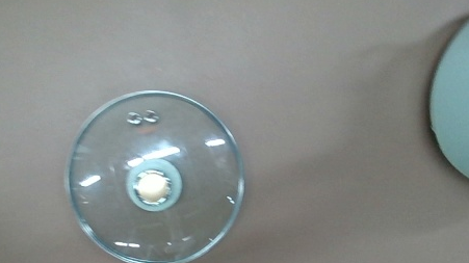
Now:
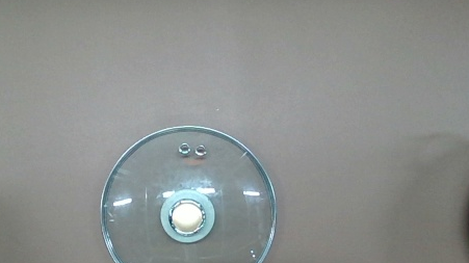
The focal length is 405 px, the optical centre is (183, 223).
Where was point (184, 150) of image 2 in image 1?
[134, 120]
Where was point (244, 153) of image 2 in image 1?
[196, 107]
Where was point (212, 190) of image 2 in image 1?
[173, 152]
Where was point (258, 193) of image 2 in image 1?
[218, 144]
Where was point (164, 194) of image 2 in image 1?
[127, 168]
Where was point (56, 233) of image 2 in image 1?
[33, 230]
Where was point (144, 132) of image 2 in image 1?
[90, 110]
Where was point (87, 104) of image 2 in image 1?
[26, 95]
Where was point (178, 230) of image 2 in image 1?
[147, 201]
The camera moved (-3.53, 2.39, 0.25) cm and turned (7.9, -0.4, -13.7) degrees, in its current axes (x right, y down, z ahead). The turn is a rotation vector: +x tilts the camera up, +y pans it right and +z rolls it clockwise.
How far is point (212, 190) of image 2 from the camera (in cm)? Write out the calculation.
Same point in image 1: (173, 152)
Lens distortion: small
Corrected for the turn = (173, 152) rotated by (-7.9, 0.4, 13.7) degrees = (186, 208)
Shift in x = 186 - 212 = -26 px
Pixels from centre = 186 - 183 = 3 px
Depth = (focal length × move right - pixels from centre × move ahead) / shift = (405 × (-3.53) - 3 × 0.25) / (-26) = (-1429.65 - 0.75) / (-26) = -1430.4 / (-26) = 55.0 cm
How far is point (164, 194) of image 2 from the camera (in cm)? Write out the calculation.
Same point in image 1: (127, 168)
Lens distortion: small
Corrected for the turn = (127, 168) rotated by (-7.9, 0.4, 13.7) degrees = (138, 212)
Shift in x = 138 - 164 = -26 px
Pixels from centre = 138 - 183 = -45 px
Depth = (focal length × move right - pixels from centre × move ahead) / shift = (405 × (-3.53) - (-45) × 0.25) / (-26) = (-1429.65 - (-11.25)) / (-26) = -1418.4 / (-26) = 54.6 cm
